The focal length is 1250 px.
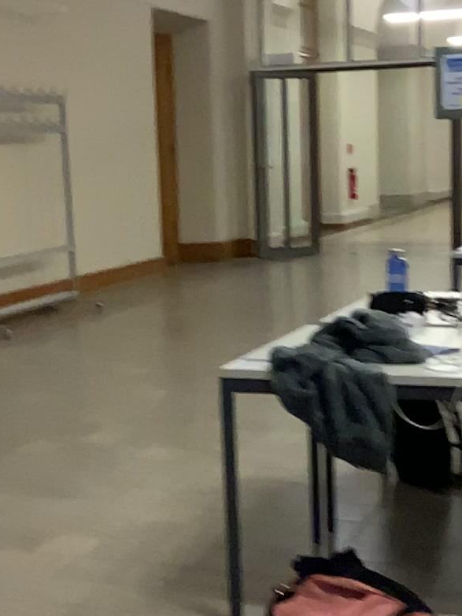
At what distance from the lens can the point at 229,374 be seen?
3361mm

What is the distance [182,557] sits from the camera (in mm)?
4004

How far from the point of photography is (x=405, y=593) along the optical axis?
3323 millimetres

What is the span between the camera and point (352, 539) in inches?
165

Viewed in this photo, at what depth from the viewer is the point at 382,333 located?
351 cm
